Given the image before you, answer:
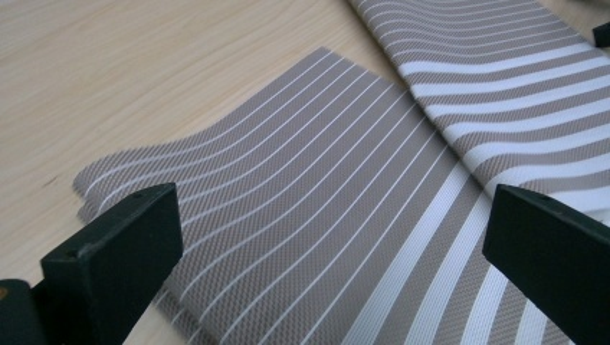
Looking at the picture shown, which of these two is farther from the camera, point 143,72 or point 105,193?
point 143,72

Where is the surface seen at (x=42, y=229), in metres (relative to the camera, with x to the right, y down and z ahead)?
(-0.156, 0.033, 0.183)

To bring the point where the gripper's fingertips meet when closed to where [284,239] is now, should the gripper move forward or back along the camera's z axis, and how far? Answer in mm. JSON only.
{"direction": "forward", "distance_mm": 65}

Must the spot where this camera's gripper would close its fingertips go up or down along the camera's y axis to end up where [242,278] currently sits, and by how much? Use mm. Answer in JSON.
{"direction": "down", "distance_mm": 45}

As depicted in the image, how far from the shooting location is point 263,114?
239mm

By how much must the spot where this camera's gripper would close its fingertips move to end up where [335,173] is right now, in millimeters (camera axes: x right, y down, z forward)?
(11, -7, 97)

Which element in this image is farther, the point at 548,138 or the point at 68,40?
the point at 68,40

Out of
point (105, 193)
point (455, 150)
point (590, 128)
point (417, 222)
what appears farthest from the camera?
point (590, 128)

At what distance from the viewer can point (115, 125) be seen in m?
0.229

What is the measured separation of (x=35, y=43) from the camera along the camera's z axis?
279 mm

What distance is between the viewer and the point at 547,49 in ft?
0.988

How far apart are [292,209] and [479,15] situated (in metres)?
0.306

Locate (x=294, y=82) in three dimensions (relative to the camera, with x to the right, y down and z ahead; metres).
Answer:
(-0.009, -0.075, 0.260)

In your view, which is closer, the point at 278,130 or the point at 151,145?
the point at 151,145

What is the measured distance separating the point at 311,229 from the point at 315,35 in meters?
0.202

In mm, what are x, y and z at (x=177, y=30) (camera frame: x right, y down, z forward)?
(-122, -136, 296)

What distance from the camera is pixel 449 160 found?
0.722ft

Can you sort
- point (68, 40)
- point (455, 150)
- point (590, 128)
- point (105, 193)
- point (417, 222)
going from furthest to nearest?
point (68, 40) → point (590, 128) → point (455, 150) → point (417, 222) → point (105, 193)

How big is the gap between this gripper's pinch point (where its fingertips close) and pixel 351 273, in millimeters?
76

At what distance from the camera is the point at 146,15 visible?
0.310 m

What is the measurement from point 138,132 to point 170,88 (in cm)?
4.9

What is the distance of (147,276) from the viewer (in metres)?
0.070

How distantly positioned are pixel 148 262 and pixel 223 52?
0.249m

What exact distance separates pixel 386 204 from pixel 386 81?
12.0 centimetres

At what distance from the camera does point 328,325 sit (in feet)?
0.490

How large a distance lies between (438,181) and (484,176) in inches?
1.13

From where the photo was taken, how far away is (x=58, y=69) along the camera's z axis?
0.857 feet
